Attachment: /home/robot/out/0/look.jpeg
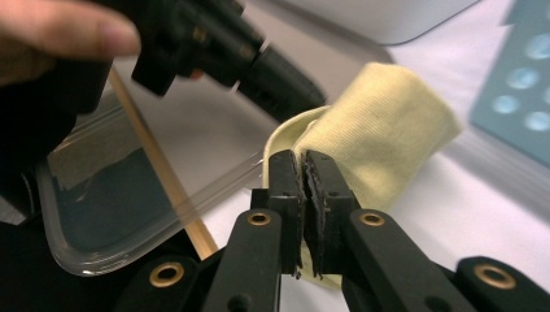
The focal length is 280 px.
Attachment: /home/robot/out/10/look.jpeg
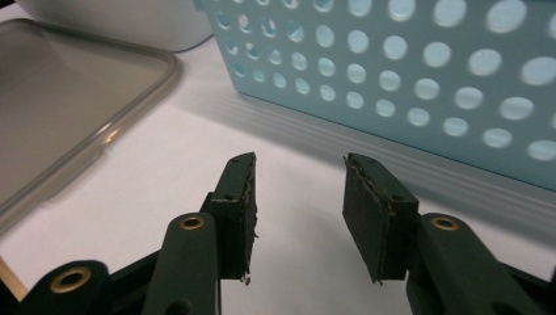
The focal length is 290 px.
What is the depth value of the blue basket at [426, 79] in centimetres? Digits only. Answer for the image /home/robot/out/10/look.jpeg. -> 11.1
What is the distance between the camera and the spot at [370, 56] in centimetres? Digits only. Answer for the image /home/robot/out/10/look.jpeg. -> 11.8
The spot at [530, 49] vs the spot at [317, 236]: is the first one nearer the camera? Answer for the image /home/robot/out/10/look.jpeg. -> yep
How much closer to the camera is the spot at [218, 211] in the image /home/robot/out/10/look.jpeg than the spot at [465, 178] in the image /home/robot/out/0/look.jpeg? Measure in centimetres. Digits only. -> 6.6
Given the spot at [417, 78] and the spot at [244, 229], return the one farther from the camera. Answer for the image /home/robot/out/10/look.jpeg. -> spot at [417, 78]
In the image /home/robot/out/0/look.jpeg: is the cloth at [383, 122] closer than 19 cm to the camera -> yep
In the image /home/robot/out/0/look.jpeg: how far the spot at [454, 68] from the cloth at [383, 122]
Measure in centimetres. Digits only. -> 13.8
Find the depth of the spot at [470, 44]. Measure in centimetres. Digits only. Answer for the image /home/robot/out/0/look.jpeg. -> 20.1
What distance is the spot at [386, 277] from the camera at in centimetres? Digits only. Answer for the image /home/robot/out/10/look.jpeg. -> 7.2
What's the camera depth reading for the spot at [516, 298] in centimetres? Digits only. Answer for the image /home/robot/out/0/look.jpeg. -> 4.6
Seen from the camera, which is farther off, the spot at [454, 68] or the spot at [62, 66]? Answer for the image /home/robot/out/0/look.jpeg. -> spot at [454, 68]
